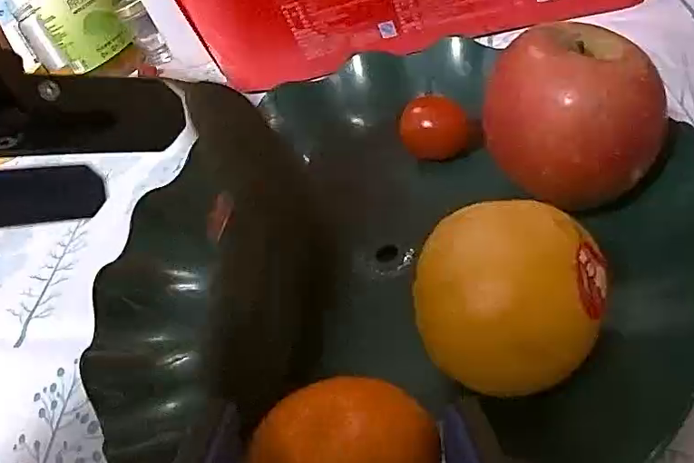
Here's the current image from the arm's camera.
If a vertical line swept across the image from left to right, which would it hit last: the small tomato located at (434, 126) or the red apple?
The red apple
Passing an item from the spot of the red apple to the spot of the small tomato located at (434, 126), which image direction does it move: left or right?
Left
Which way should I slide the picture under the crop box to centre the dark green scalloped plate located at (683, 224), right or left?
Left
